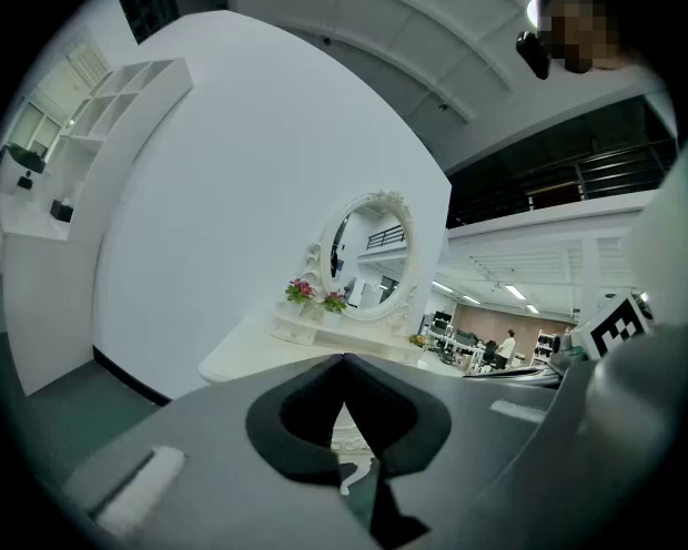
* **deeper object, the table at pixel (269,349) vs point (230,133):** Point (230,133)
* **farther from viewpoint point (425,233) vs point (235,308):** Point (425,233)
* **point (404,347) z distance from camera:** 29.1 in
* **distance from camera to point (304,312):** 28.4 in
* **estimated depth of point (313,342):** 26.3 in
* **point (404,347) to the table at pixel (269,349) straight line:** 23.4 in
